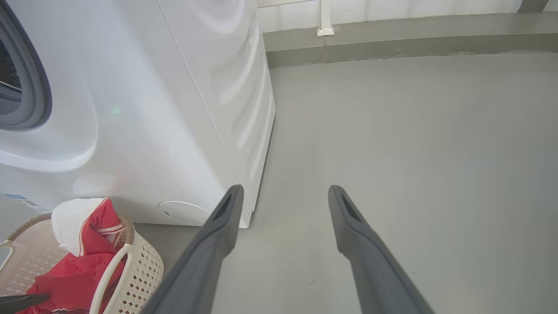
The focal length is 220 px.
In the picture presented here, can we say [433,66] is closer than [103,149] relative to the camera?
No

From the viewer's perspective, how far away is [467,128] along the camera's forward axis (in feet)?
1.705

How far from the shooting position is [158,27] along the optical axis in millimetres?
187

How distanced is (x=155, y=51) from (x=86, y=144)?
0.661ft

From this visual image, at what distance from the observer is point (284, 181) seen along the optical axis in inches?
19.78

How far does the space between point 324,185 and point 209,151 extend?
28.7 centimetres

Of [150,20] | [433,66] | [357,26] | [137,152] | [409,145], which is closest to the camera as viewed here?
[150,20]

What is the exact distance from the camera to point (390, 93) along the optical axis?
2.188ft

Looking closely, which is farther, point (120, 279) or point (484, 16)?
point (484, 16)

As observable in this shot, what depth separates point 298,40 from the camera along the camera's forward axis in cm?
83.8

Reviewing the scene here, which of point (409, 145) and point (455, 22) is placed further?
point (455, 22)

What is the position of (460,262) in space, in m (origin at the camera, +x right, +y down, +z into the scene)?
(0.295, 0.171, 0.331)

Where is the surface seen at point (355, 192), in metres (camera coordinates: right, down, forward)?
(0.164, 0.075, 0.453)

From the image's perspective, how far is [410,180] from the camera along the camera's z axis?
449 millimetres

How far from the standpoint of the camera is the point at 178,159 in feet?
0.880

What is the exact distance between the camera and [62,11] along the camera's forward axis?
15.0cm

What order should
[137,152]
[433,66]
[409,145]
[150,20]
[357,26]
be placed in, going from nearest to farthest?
[150,20]
[137,152]
[409,145]
[433,66]
[357,26]

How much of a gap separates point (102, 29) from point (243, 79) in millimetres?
245

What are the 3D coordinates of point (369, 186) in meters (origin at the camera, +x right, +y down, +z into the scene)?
(0.197, 0.063, 0.456)

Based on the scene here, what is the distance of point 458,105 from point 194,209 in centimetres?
72.5

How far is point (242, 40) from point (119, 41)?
0.257 m

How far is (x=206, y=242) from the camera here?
2.69 inches

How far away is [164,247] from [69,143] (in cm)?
25.3
